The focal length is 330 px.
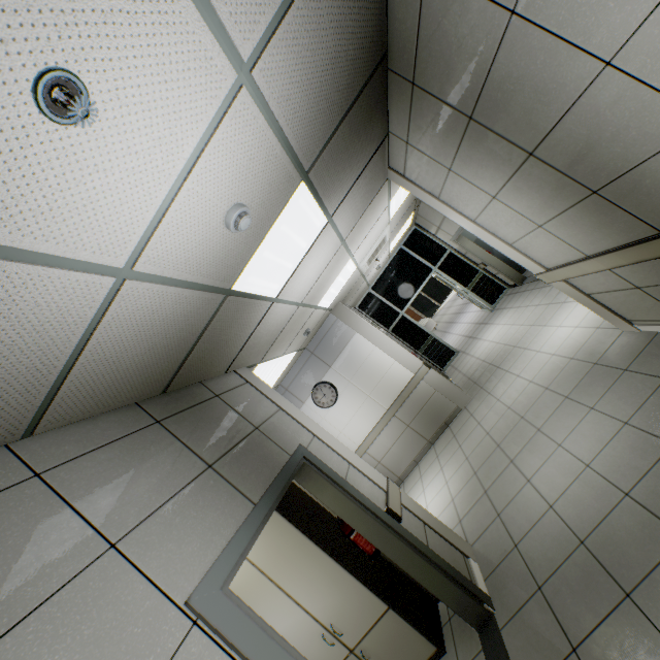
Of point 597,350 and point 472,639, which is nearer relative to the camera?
point 472,639

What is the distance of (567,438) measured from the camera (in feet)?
11.3

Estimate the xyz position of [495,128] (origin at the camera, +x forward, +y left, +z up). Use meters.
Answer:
(2.26, -1.13, 1.38)

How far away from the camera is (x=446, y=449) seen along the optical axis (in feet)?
19.7

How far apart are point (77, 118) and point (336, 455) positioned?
3416mm

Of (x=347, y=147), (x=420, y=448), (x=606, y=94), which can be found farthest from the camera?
(x=420, y=448)

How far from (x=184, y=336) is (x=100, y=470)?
3.03 feet

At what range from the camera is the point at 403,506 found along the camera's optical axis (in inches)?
139

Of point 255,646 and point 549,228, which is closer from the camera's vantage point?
point 255,646

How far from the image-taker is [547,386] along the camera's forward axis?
4.42 meters

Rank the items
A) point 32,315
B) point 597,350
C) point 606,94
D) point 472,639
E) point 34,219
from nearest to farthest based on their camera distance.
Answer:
point 34,219 → point 32,315 → point 606,94 → point 472,639 → point 597,350

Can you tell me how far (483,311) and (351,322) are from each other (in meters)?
5.63

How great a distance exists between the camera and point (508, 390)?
533 centimetres

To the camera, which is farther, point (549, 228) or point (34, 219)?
point (549, 228)

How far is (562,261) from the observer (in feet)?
10.9

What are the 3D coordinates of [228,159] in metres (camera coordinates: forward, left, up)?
(1.60, 0.49, 0.83)

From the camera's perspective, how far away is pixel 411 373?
22.2ft

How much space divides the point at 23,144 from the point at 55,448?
1.48 meters

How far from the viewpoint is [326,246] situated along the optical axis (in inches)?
151

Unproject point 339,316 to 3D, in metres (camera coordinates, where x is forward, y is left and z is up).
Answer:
(6.96, -0.21, 0.29)

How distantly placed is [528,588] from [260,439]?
2.53m

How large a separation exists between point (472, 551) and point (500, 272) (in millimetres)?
7096

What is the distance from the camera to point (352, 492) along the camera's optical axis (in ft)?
10.1
